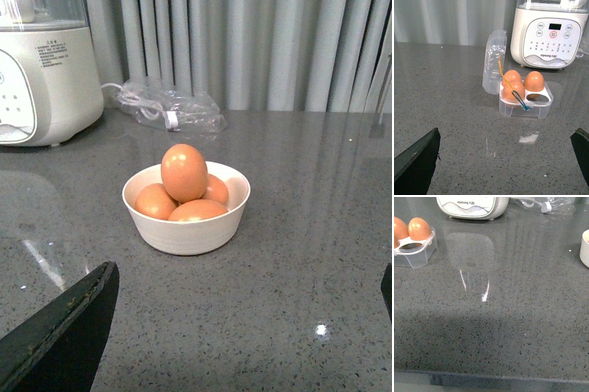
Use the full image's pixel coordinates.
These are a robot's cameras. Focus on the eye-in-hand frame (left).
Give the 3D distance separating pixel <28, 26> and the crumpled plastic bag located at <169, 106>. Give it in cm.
24.3 cm
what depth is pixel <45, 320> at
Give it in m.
0.074 m
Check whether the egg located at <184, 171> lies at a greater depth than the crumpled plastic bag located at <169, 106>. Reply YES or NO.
NO
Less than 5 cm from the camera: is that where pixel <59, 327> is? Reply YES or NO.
NO
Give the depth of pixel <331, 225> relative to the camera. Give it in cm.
32.6 cm
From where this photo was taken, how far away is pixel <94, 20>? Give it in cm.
63.9 cm
